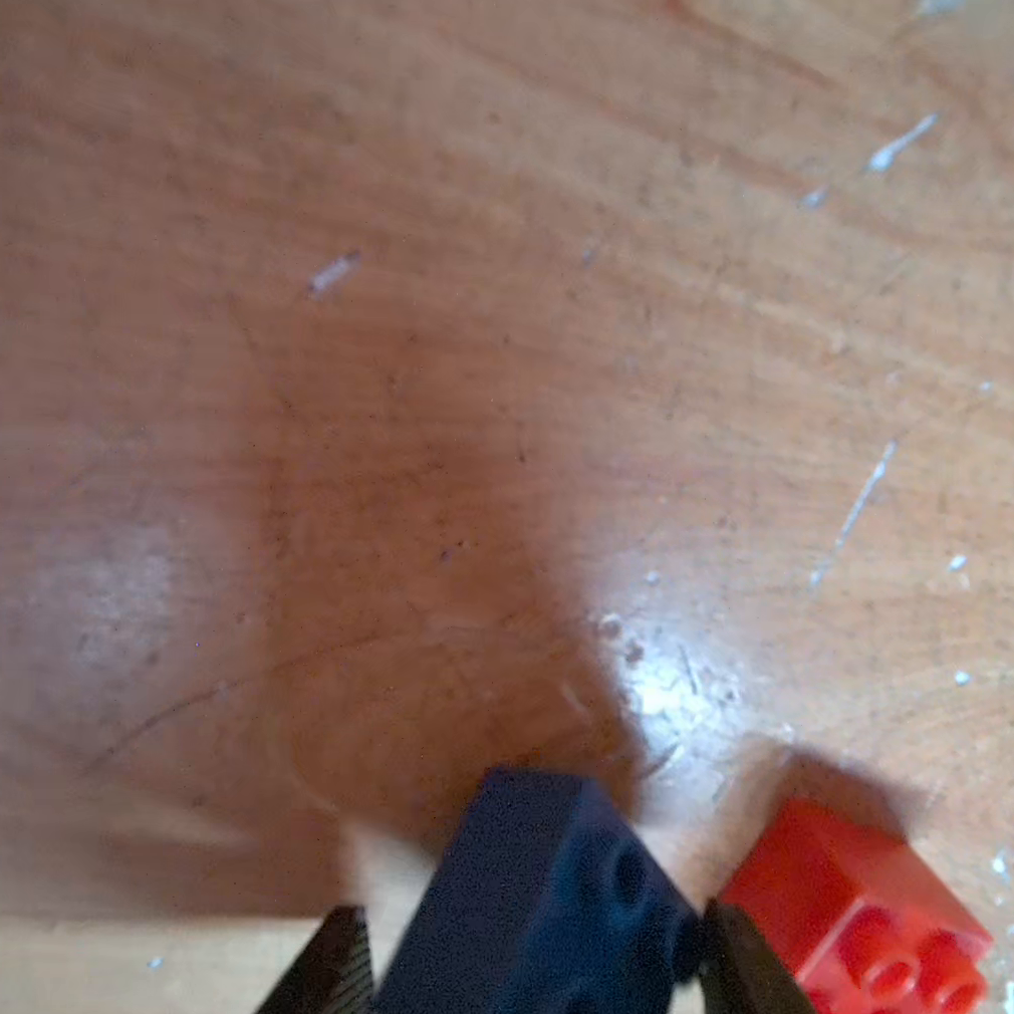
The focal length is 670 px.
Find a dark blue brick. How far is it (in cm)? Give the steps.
Pixel: (552, 940)
Endpoints: (430, 887), (667, 1013)
Span in the image = √((667 − 430)² + (1013 − 887)²) = 268 px
Actual span ≈ 3.4 cm
Distance = focal length × actual span ÷ span in the image = 670 × 3.4 ÷ 268 = 8.5 cm
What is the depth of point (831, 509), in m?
0.093
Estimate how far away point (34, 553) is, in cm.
7.4
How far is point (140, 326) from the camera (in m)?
0.069
